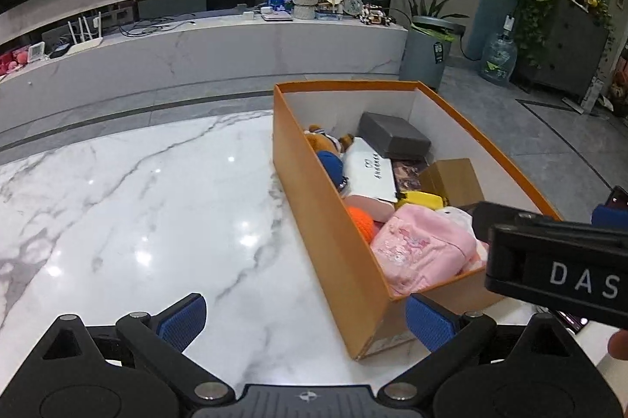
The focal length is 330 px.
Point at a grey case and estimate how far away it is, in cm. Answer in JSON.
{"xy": [392, 134], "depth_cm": 38.0}
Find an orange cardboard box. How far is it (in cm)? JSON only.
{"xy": [306, 172], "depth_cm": 29.0}
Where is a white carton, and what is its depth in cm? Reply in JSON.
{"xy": [371, 171], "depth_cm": 36.0}
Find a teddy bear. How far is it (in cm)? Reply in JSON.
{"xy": [326, 141], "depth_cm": 34.1}
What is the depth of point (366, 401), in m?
0.058
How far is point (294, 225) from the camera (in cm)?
36.2
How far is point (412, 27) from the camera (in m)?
1.444
